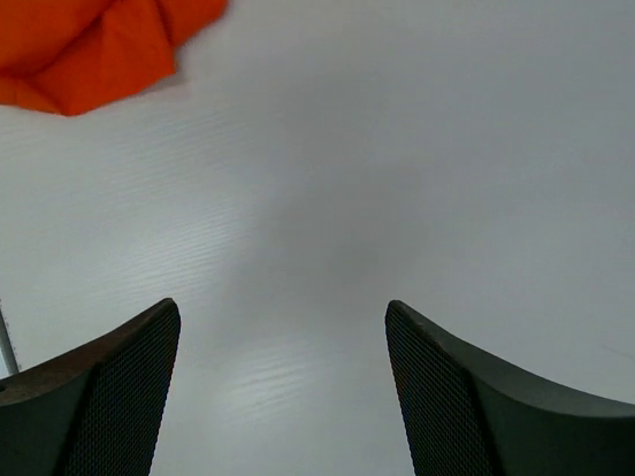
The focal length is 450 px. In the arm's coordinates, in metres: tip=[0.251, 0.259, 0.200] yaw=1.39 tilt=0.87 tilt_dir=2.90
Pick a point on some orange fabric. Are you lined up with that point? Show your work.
Orange fabric: at (62, 47)
Spot straight below the gripper: (265, 279)
Offset right in the image ≈ -0.146 m
Offset up in the image ≈ 0.163 m
Image right, in the arm's axes = (cos(yaw), sin(yaw)) = (cos(1.39), sin(1.39)) = (0.180, 0.984)
Image up, in the arm's axes = (-sin(yaw), cos(yaw)) = (-0.984, 0.180)
Move = offset right * image right + offset up * image up = -0.146 * (0.180, 0.984) + 0.163 * (-0.984, 0.180) = (-0.187, -0.114) m
Goal = tip + move = (0.251, 0.259) + (-0.187, -0.114) = (0.064, 0.145) m
Distance to move = sqrt((-0.187)^2 + (-0.114)^2) = 0.219 m
Lined up (within 0.02 m)? 0.219 >= 0.02, so no
